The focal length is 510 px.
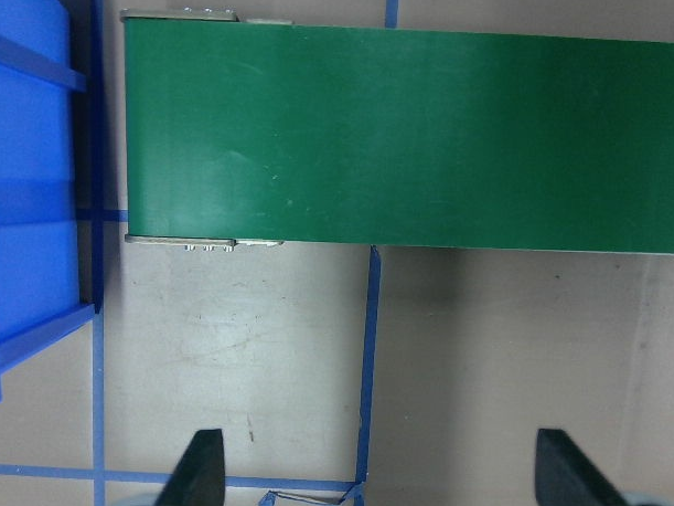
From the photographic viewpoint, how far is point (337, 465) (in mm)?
469

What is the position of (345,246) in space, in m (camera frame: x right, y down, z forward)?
(0.008, -0.005, 0.444)

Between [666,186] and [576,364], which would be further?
[576,364]

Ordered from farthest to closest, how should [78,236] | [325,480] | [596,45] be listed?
[325,480], [78,236], [596,45]

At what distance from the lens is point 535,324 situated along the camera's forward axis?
0.452 metres

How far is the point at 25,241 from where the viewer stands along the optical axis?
36.3 centimetres

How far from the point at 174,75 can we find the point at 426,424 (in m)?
0.357

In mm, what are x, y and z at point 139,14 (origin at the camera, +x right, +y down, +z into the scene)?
(-134, -162, 350)

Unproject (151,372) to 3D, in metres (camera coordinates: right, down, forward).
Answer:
(-0.165, 0.107, 0.458)

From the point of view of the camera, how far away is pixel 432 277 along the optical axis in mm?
447

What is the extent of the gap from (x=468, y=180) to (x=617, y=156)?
0.356ft

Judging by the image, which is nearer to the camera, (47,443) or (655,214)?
(655,214)

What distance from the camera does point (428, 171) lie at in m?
0.367

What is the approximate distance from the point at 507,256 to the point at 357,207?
158mm

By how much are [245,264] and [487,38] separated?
0.260 metres

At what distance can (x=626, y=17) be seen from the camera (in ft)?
1.369

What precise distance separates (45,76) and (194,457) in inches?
13.39

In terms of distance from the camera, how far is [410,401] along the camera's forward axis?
1.514 ft

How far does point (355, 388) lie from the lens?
46.0 cm

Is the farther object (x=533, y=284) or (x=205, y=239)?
(x=533, y=284)

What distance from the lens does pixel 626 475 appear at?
471mm

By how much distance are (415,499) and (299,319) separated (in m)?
0.202

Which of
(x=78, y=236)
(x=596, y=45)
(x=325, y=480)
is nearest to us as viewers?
(x=596, y=45)
